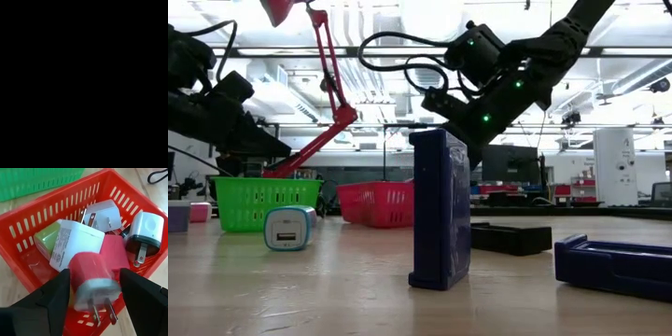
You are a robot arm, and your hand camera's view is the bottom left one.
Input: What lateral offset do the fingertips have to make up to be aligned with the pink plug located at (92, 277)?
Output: Left 0.6 cm.
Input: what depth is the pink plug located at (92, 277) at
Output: 9.6 cm.
